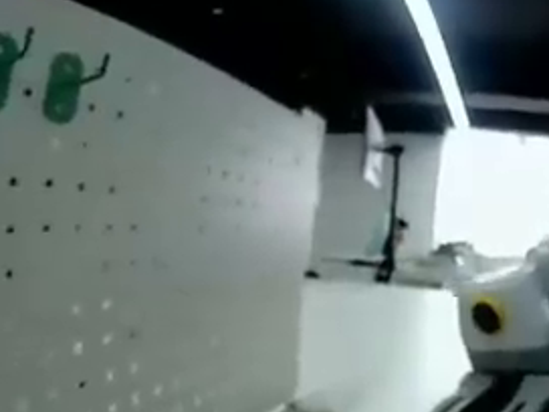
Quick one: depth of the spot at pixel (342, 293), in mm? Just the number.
1572
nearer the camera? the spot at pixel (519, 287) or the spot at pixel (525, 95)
spot at pixel (519, 287)
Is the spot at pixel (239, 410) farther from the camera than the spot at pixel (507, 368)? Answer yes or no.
yes
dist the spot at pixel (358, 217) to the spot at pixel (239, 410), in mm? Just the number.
5034
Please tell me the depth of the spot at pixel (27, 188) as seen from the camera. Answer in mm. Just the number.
222
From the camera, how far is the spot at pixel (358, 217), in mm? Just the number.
5334
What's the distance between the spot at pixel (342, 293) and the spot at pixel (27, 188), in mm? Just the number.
1449
